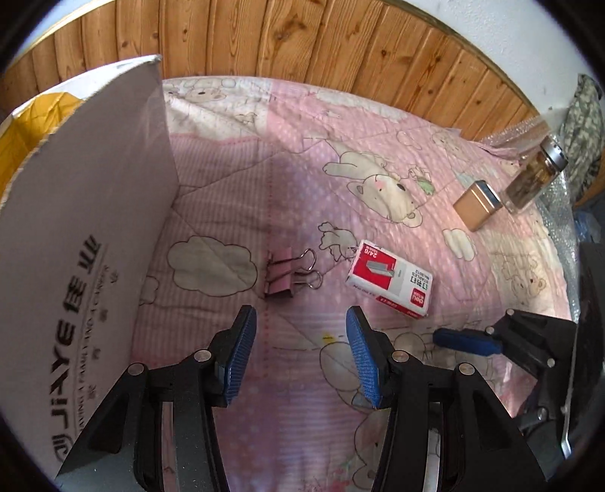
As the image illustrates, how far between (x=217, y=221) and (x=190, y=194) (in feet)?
0.133

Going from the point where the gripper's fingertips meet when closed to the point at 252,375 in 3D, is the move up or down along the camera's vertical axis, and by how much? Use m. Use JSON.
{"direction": "down", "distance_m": 0.041}

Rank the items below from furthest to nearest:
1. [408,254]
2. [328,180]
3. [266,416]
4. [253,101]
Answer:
[253,101]
[328,180]
[408,254]
[266,416]

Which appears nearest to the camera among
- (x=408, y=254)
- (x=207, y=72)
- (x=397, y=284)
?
(x=397, y=284)

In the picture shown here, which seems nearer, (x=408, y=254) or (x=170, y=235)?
(x=170, y=235)

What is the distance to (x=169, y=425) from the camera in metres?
0.096

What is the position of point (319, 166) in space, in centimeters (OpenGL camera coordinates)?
(2.0, 8.5, -22.7)

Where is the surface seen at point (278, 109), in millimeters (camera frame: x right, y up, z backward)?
(-27, 188, -272)

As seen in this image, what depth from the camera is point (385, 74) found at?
0.325m

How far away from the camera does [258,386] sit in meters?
0.123

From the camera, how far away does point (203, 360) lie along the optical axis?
73 millimetres

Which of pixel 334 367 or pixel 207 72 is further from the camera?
pixel 207 72

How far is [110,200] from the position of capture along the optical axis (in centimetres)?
8.2

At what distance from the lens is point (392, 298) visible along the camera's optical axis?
155 mm

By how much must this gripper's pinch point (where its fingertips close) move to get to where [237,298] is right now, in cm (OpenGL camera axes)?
(-4.0, 0.3, -1.8)

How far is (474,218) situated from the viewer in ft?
0.764

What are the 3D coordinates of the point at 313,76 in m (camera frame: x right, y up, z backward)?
(0.026, 0.314, -0.335)

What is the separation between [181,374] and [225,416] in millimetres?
72

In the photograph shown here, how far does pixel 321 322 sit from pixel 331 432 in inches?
3.03

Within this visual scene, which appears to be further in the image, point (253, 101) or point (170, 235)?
point (253, 101)

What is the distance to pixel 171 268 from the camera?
14.8 centimetres

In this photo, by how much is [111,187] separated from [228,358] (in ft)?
0.308

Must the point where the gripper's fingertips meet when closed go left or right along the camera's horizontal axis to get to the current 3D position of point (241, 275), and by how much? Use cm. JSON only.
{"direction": "left", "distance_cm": 4.0}

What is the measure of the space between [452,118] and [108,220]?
62.4cm

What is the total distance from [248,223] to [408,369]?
0.488ft

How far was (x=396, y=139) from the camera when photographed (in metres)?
0.306

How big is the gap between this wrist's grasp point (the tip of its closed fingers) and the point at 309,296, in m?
0.030
